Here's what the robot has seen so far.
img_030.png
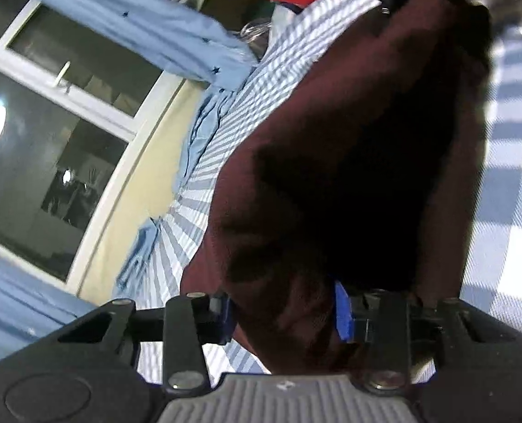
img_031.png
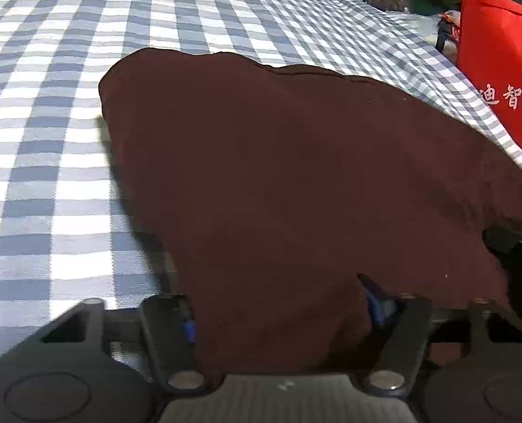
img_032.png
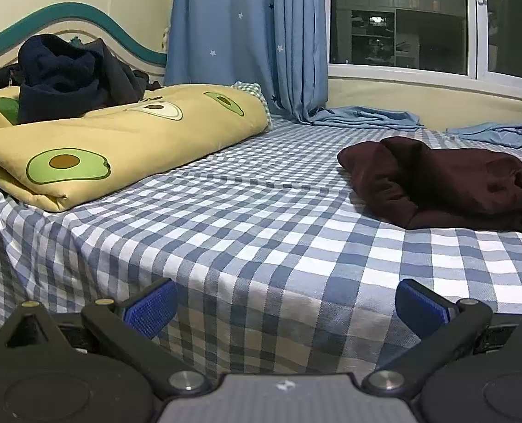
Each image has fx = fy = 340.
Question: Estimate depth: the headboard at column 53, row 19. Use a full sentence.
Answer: The depth of the headboard at column 53, row 19 is 1.04 metres.

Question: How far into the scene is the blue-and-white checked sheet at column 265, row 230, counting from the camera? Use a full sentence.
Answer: The blue-and-white checked sheet at column 265, row 230 has a depth from the camera of 0.39 metres.

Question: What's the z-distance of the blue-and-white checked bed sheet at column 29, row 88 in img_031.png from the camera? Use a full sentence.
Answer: The distance between the camera and the blue-and-white checked bed sheet at column 29, row 88 in img_031.png comes out to 0.20 metres.

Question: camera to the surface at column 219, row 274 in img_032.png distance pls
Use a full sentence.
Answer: From where the picture was taken, the surface at column 219, row 274 in img_032.png is about 0.31 metres away.

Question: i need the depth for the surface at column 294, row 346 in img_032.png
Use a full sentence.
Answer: Relative to the camera, the surface at column 294, row 346 in img_032.png sits at a depth of 0.29 metres.

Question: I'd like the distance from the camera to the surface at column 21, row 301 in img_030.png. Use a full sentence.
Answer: From the lens, the surface at column 21, row 301 in img_030.png is about 1.13 metres away.

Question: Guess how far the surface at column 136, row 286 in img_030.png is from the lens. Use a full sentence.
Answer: The surface at column 136, row 286 in img_030.png appears at a camera distance of 1.29 metres.

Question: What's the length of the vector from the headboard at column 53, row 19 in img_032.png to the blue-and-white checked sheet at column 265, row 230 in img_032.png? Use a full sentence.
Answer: A straight line from the headboard at column 53, row 19 in img_032.png to the blue-and-white checked sheet at column 265, row 230 in img_032.png would be 1.35 metres long.

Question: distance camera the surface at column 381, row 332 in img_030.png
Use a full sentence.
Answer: The camera depth at the surface at column 381, row 332 in img_030.png is 0.08 metres.

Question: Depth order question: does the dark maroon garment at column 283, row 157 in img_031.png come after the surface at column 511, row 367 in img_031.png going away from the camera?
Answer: Yes

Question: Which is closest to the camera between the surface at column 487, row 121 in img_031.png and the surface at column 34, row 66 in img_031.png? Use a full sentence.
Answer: Looking at the surface at column 487, row 121 in img_031.png and the surface at column 34, row 66 in img_031.png, what sits nearer the lens is the surface at column 34, row 66 in img_031.png.

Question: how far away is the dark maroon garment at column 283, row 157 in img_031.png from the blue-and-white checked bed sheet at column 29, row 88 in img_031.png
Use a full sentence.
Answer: Measured point to point, the blue-and-white checked bed sheet at column 29, row 88 in img_031.png and the dark maroon garment at column 283, row 157 in img_031.png are 0.20 metres apart.

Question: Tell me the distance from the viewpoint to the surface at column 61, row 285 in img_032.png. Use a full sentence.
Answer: The range from the camera to the surface at column 61, row 285 in img_032.png is 0.39 metres.

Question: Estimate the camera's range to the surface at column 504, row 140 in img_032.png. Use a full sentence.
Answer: From the lens, the surface at column 504, row 140 in img_032.png is about 1.20 metres away.

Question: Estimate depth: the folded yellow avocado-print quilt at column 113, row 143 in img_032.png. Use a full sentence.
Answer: From the lens, the folded yellow avocado-print quilt at column 113, row 143 in img_032.png is about 0.56 metres away.

